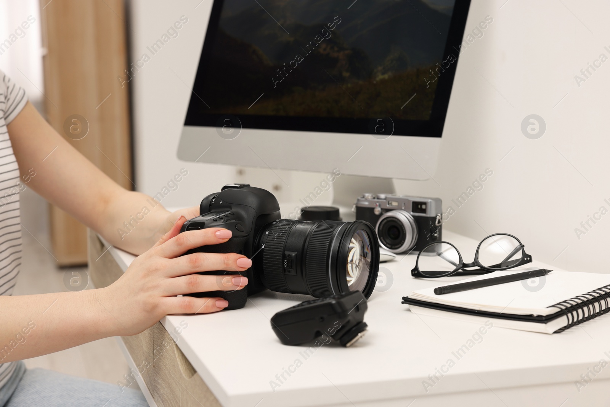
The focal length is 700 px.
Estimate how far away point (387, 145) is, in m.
0.944
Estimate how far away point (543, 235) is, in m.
0.972
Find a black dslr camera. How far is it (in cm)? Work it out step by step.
Position in the image: (286, 248)
Edge pixels: (188, 220), (376, 271)
Apparent size = √((376 − 188)² + (271 − 220)²) = 195 px
True size ≈ 19.9 cm
Distance = focal length × true size ÷ apparent size = 700 × 19.9 ÷ 195 = 71.4 cm
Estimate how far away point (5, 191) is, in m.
0.915
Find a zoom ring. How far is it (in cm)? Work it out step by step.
Position in the image: (320, 259)
Edge pixels: (315, 296), (323, 222)
Apparent size = √((323 − 315)² + (296 − 222)²) = 74 px
True size ≈ 7.4 cm
Distance = focal length × true size ÷ apparent size = 700 × 7.4 ÷ 74 = 70.0 cm
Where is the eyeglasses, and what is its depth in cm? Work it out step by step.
Position in the image: (484, 257)
Edge pixels: (411, 271), (524, 250)
Apparent size = √((524 − 411)² + (271 − 250)²) = 115 px
True size ≈ 13.9 cm
Distance = focal length × true size ÷ apparent size = 700 × 13.9 ÷ 115 = 84.6 cm
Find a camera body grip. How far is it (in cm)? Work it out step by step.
Position in the image: (227, 295)
Edge pixels: (222, 243), (228, 309)
Apparent size = √((228 − 222)² + (309 − 243)²) = 66 px
True size ≈ 6.6 cm
Distance = focal length × true size ÷ apparent size = 700 × 6.6 ÷ 66 = 70.0 cm
